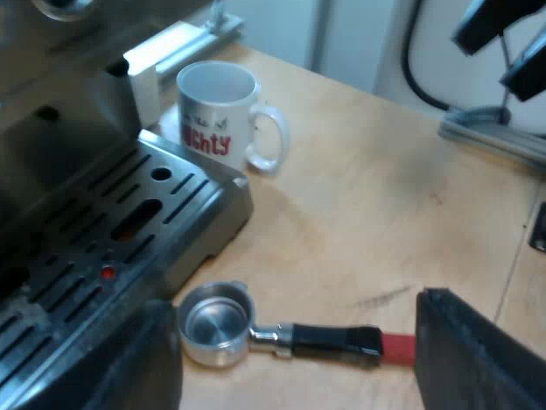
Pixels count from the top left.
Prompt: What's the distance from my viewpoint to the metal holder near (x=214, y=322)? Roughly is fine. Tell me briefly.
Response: Approximately 42cm.

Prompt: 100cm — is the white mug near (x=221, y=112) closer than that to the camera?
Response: yes

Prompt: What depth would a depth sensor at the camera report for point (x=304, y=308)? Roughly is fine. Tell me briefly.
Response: 46cm from the camera.

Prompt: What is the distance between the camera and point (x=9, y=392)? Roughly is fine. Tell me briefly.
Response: 33cm.

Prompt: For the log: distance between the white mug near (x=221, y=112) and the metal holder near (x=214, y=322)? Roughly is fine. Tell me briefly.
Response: 20cm or so.

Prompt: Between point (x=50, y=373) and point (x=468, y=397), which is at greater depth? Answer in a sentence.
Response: Point (x=50, y=373) is further away.

